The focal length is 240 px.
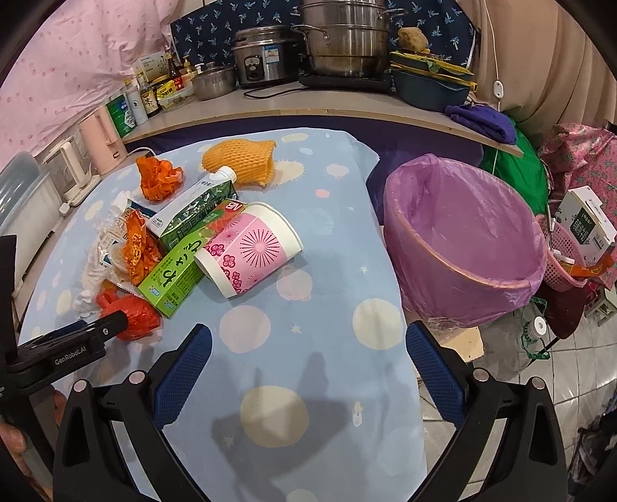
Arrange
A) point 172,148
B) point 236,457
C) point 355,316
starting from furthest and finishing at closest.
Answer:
point 172,148
point 355,316
point 236,457

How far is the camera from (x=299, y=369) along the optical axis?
7.02 inches

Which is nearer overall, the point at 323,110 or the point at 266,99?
the point at 323,110

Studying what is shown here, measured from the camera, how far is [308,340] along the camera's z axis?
19.4cm

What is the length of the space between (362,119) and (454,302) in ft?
1.513

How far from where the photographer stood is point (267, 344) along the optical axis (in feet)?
0.628

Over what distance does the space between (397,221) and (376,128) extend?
41.3cm

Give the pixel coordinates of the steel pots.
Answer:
[343, 39]

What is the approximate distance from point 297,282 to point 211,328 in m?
0.093

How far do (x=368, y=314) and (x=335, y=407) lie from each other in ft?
0.286

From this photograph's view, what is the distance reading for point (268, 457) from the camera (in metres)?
0.132

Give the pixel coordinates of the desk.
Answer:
(309, 359)

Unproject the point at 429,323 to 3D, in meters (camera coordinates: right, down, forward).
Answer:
(0.167, 0.090, 0.296)

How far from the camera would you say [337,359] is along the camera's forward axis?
18.3cm

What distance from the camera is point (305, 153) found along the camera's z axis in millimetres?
377

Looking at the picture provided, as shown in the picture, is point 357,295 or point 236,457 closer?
point 236,457

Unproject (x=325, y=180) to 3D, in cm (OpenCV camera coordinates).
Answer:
(2.2, -11.2, 33.0)

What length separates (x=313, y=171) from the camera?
344 millimetres

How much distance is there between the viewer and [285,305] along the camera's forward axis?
0.214 m
